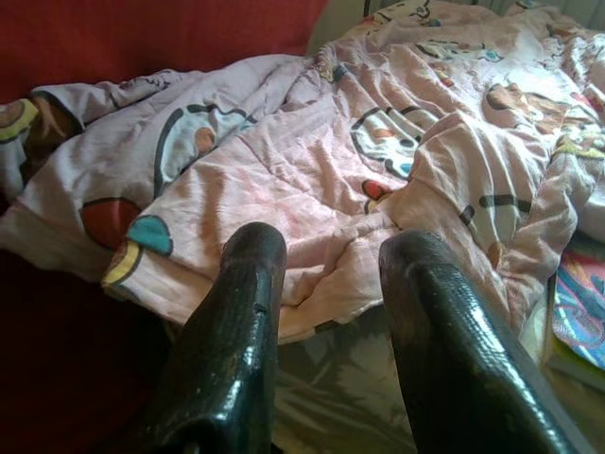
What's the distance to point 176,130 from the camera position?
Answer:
0.432 m
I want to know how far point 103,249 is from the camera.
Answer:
0.400 m
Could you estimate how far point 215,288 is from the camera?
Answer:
0.076 m
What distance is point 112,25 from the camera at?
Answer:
0.427 m
